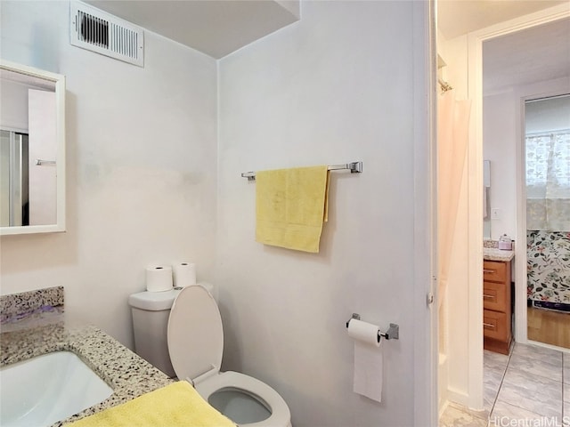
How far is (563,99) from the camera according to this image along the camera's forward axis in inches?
110

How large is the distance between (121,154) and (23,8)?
65cm

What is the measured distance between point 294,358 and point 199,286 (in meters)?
0.61

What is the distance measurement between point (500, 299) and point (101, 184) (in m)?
3.09

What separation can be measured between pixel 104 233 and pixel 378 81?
4.68 ft

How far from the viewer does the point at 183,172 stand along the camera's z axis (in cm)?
176

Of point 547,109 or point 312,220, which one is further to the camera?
point 547,109

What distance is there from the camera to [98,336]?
112 centimetres

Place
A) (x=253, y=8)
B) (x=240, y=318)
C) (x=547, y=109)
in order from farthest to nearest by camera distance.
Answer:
(x=547, y=109), (x=240, y=318), (x=253, y=8)

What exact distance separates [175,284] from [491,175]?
3101 millimetres

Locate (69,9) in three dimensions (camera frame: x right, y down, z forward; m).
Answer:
(-0.95, -0.90, 1.34)

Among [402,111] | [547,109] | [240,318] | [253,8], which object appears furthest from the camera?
[547,109]

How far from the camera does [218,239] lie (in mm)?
1936

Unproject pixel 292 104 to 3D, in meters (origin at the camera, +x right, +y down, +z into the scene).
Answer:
(0.04, -0.56, 1.55)

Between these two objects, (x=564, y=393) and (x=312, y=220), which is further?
(x=564, y=393)

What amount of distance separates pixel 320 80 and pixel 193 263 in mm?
1192

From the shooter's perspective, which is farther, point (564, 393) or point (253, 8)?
point (564, 393)

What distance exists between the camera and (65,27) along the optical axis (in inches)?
52.4

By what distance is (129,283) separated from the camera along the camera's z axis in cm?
154

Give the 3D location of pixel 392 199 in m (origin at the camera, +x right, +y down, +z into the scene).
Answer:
(0.44, -0.06, 1.23)

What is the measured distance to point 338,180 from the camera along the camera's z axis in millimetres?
1387

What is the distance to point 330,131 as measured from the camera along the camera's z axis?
1416 millimetres

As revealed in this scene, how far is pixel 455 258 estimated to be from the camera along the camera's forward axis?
198cm
